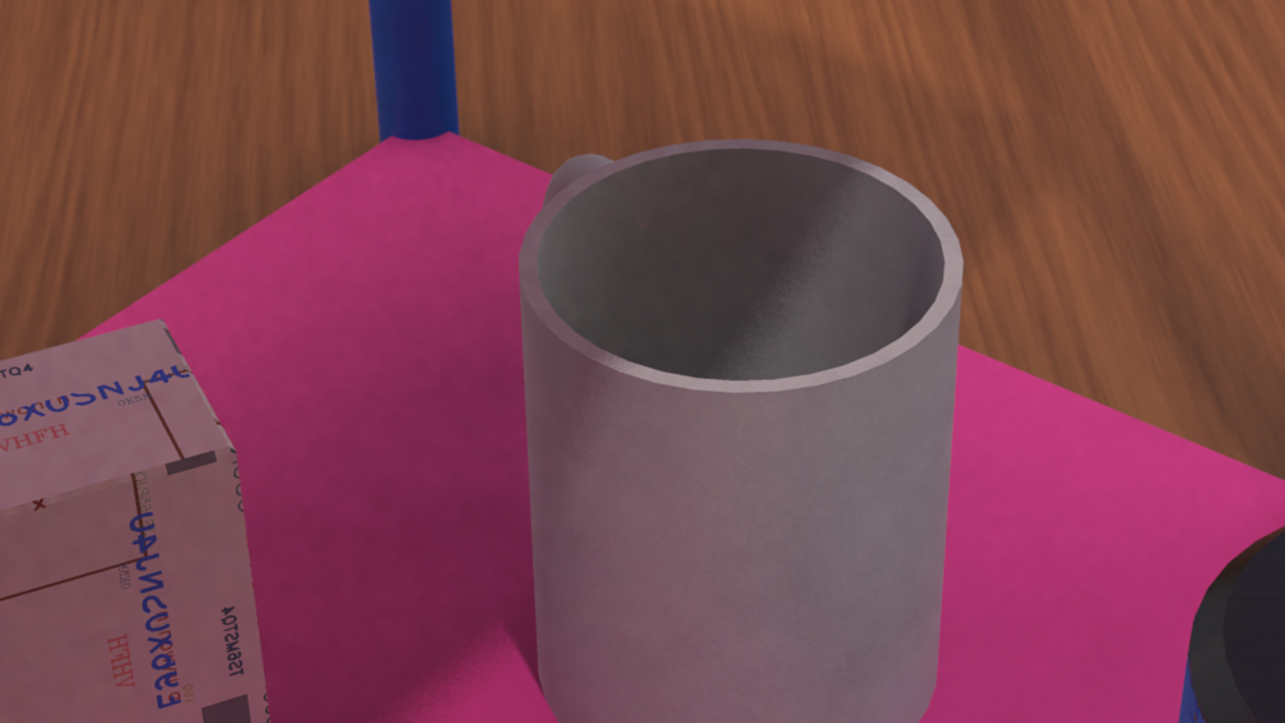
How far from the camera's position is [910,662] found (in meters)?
0.499

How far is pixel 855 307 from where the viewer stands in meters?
0.512

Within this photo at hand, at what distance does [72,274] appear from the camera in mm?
646

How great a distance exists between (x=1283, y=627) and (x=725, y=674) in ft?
0.401

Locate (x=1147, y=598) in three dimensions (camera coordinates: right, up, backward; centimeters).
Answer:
(9.5, -4.4, -53.8)

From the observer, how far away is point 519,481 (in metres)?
0.569

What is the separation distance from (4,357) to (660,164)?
0.189m

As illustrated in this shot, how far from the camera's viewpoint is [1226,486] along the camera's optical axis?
0.564 m

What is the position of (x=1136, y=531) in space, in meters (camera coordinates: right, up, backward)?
(0.095, -0.033, -0.554)

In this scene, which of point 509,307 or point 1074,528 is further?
point 509,307

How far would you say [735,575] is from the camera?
46.7 cm

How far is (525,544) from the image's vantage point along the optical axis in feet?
1.816

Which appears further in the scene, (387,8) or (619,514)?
(387,8)

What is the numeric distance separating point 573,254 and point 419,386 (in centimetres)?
10.7

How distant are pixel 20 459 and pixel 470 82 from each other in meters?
0.294

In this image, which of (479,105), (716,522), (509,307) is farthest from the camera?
(479,105)

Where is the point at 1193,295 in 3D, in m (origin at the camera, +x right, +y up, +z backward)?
(0.121, 0.014, -0.633)

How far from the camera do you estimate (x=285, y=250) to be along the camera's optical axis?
635mm

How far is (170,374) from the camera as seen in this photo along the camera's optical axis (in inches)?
17.69

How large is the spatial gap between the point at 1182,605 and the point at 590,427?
0.450ft

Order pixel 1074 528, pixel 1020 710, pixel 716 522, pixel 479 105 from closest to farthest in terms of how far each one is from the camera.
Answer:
pixel 716 522
pixel 1020 710
pixel 1074 528
pixel 479 105

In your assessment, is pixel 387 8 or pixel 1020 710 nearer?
pixel 1020 710

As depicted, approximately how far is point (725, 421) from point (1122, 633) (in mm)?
119
